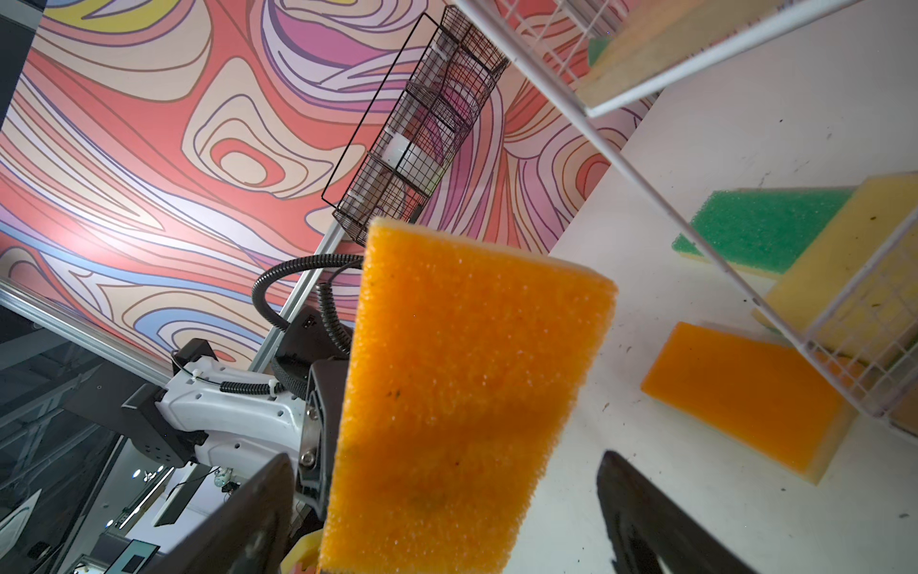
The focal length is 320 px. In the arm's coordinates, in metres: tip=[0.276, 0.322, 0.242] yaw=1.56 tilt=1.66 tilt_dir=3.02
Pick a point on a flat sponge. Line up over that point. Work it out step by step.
Flat sponge: at (765, 224)
Spot straight below the gripper: (436, 469)
Error right in the image ~ 0.200 m
Error up in the image ~ 0.196 m
Image right, in the arm's axes = (cos(yaw), sin(yaw)) = (cos(1.56), sin(1.56)) = (0.011, 1.000)
Image up, in the arm's axes = (-sin(yaw), cos(yaw)) = (-1.000, 0.011)
Move = error right * image right + error up * image up = 0.200 * (0.011, 1.000) + 0.196 * (-1.000, 0.011) = (-0.194, 0.202) m
Target = tip + move = (0.276, 0.322) + (-0.194, 0.202) = (0.082, 0.524) m
Length of the move = sqrt((-0.194)**2 + 0.202**2) = 0.280 m
Lined up to begin with (within 0.02 m)? 0.280 >= 0.02, so no
